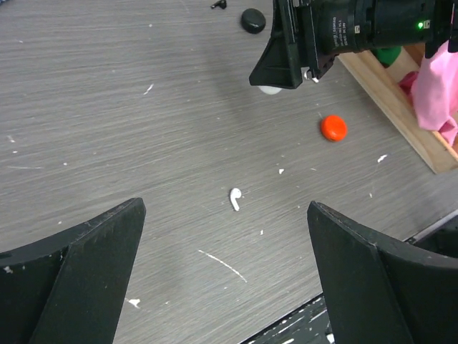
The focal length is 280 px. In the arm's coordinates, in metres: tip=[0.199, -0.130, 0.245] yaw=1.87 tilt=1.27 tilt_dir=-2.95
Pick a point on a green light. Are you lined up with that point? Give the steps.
Green light: pixel (420, 24)
Going straight down, the gripper lands at: (165, 249)
Gap right in the picture ~ 0.172 m
Gap up in the picture ~ 0.175 m
Picture right, in the arm's axes = (cos(yaw), sin(yaw)) = (cos(1.87), sin(1.87)) = (-0.295, 0.956)
Picture up, in the arm's axes = (-sin(yaw), cos(yaw)) = (-0.956, -0.295)
Move = gap right * picture right + gap up * picture up = 0.172 * (-0.295, 0.956) + 0.175 * (-0.956, -0.295) = (-0.218, 0.113) m
Target = tip + move = (0.199, -0.130) + (-0.218, 0.113) = (-0.019, -0.017) m
Length of the move = sqrt((-0.218)**2 + 0.113**2) = 0.246 m
Lined up (within 0.02 m)? 0.246 >= 0.02, so no
